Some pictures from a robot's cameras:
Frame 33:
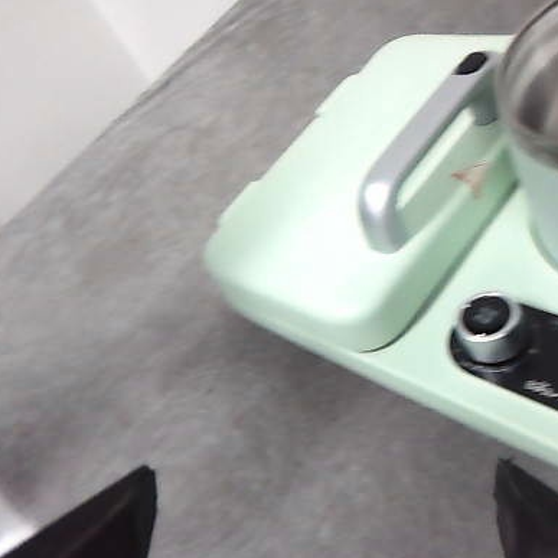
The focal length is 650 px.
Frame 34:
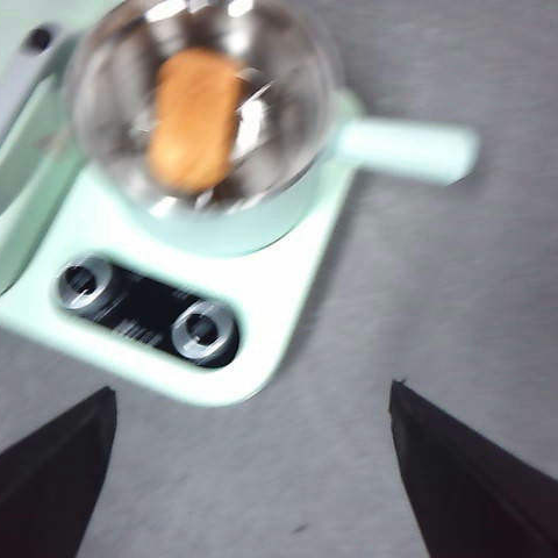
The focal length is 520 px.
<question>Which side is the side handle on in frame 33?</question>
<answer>right</answer>
